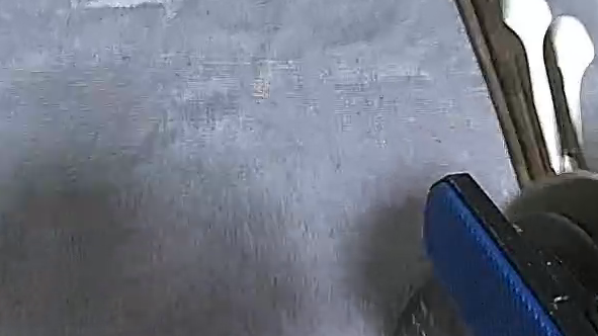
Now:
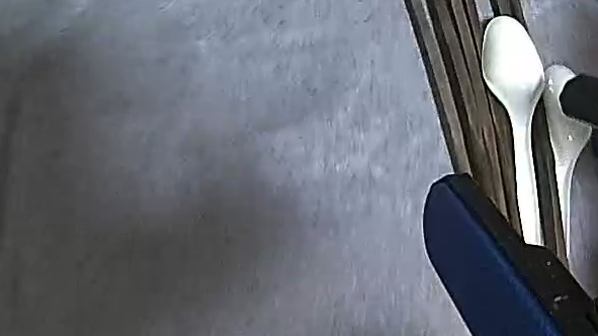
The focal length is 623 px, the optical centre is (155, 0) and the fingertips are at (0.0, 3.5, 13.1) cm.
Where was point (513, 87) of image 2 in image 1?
[527, 25]
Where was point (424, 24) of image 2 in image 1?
out of view
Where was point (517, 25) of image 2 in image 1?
out of view
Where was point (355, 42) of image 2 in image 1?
out of view
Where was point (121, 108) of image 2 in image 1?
[240, 29]
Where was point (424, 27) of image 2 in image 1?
out of view
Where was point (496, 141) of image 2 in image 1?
[514, 57]
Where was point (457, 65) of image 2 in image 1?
[483, 9]
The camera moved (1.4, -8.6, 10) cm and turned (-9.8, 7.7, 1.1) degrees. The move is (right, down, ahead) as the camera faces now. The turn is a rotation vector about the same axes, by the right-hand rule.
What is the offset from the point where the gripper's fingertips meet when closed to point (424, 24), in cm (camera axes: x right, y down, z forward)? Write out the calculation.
Match in image 1: out of view, so can't triangulate
Depth by eye ≈ 26.5 cm
Right of the camera ≈ 12.3 cm
Down from the camera ≈ 1.1 cm
Offset = (right, down, depth) - fingertips = (12.3, 1.1, 26.5) - (0.0, 3.5, 13.1) = (12.3, -2.4, 13.4) cm
Between the fingers? no
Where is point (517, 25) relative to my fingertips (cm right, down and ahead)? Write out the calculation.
Match in image 1: out of view, so can't triangulate
Depth by eye ≈ 25.9 cm
Right of the camera ≈ 17.2 cm
Down from the camera ≈ 1.2 cm
Offset = (right, down, depth) - fingertips = (17.2, 1.2, 25.9) - (0.0, 3.5, 13.1) = (17.2, -2.3, 12.8) cm
Between the fingers? no
